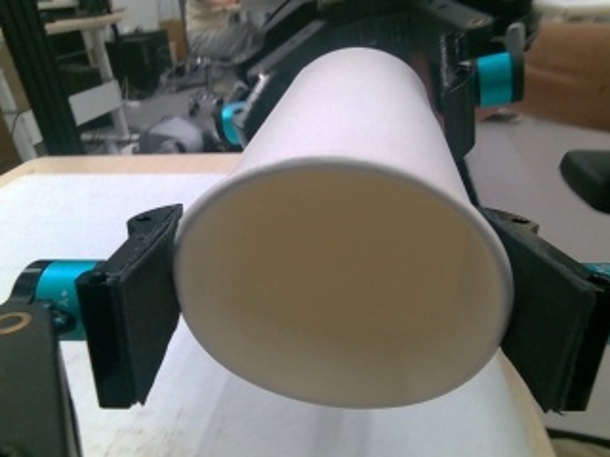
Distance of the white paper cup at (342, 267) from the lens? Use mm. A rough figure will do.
about 81 mm
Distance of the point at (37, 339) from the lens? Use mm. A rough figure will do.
about 59 mm
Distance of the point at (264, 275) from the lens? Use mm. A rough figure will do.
about 84 mm
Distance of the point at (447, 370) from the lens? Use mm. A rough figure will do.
about 88 mm
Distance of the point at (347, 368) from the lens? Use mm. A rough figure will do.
about 92 mm
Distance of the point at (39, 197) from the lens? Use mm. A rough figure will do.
about 448 mm
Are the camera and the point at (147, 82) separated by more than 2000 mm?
yes
